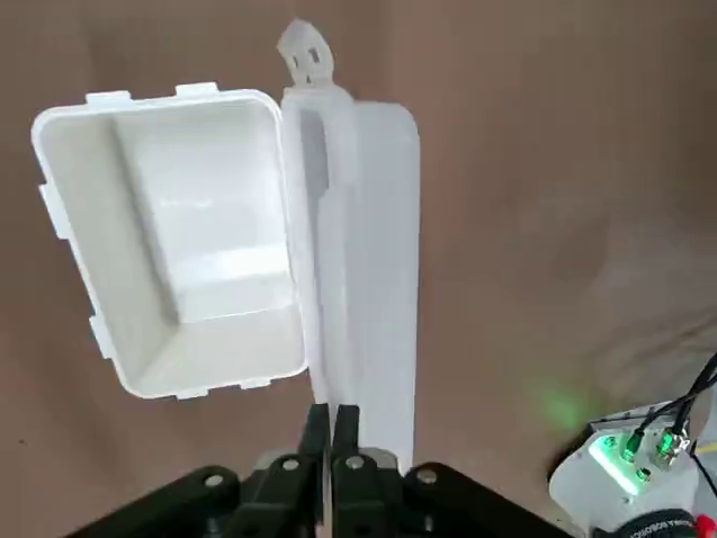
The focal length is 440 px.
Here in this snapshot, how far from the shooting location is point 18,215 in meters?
0.37

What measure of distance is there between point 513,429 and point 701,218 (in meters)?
0.35

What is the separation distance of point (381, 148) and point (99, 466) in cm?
53.5

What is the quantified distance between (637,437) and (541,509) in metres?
0.21

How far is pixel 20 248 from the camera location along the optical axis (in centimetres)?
38.1

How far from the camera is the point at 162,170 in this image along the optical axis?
36.8cm

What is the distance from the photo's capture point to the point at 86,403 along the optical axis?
46.0 cm

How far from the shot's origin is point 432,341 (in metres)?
0.51

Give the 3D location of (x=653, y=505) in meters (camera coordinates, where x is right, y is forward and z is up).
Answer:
(0.392, 0.572, -0.315)

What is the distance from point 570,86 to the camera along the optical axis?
40.4 cm

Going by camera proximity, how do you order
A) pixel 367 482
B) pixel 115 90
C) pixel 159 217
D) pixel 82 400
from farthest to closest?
pixel 82 400 → pixel 159 217 → pixel 115 90 → pixel 367 482

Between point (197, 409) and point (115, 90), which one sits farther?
point (197, 409)

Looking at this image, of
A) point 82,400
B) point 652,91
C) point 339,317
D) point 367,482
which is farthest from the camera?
point 82,400

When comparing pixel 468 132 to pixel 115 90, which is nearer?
pixel 115 90

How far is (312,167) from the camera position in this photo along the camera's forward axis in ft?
0.53

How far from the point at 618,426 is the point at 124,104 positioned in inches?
28.02

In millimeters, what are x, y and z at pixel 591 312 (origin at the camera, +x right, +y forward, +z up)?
(287, 533, -54)

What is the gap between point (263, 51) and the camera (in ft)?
1.14

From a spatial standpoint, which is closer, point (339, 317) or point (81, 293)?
point (339, 317)

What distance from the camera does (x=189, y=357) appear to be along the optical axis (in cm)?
37.5

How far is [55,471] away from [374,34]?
1.862 ft

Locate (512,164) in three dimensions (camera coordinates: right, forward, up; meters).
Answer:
(0.152, 0.429, 0.103)

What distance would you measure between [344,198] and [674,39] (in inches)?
17.13
